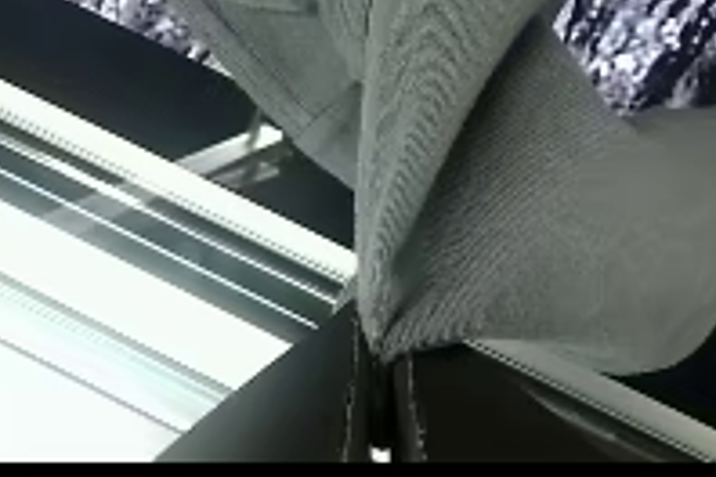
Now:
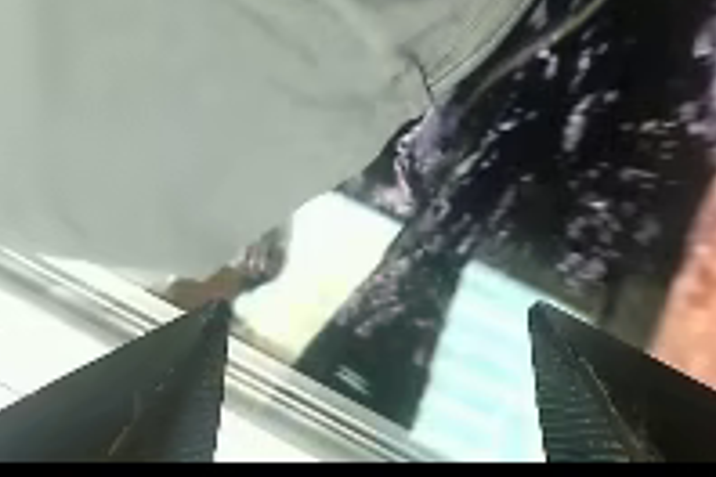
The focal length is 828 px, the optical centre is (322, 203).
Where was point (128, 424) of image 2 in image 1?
on the gripper
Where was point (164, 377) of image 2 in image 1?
on the gripper
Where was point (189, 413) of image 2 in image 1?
on the gripper
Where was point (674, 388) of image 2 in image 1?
on the gripper
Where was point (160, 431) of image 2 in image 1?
on the gripper
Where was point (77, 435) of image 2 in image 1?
on the gripper
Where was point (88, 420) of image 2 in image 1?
on the gripper
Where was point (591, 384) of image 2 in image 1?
on the gripper
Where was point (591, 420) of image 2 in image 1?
on the gripper
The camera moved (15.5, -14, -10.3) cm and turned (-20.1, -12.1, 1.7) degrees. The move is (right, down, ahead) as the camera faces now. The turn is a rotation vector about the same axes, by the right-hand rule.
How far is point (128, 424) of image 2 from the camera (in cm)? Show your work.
Same point in image 1: it moves with the camera, so can't triangulate
Depth by eye ≈ 11.0 cm
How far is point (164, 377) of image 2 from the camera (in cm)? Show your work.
Same point in image 1: it moves with the camera, so can't triangulate
Depth by eye ≈ 12.3 cm
